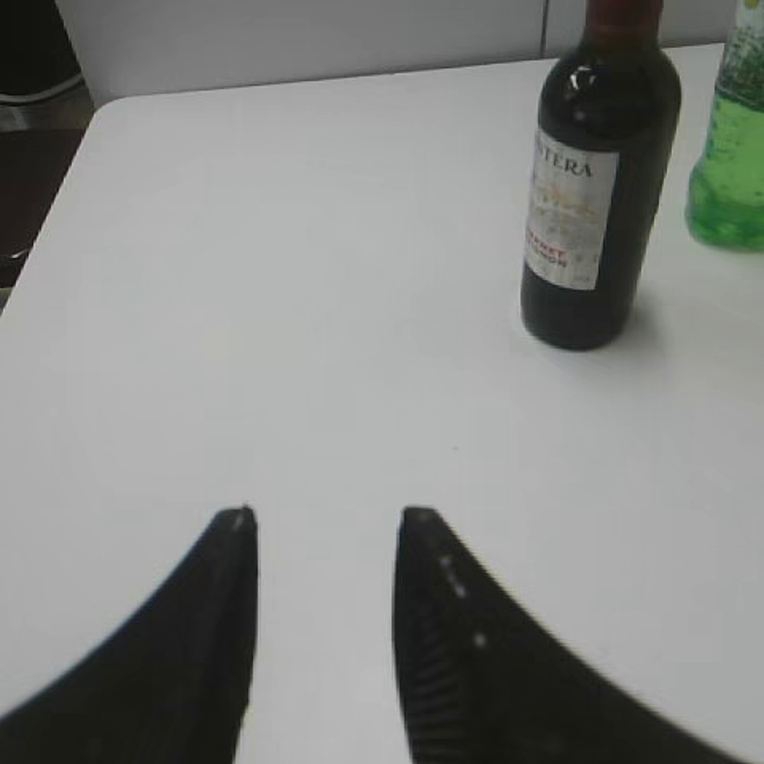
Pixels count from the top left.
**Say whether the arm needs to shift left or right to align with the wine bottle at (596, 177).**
right

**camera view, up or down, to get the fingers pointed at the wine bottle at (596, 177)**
up

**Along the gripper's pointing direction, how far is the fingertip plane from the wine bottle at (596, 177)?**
~0.278 m

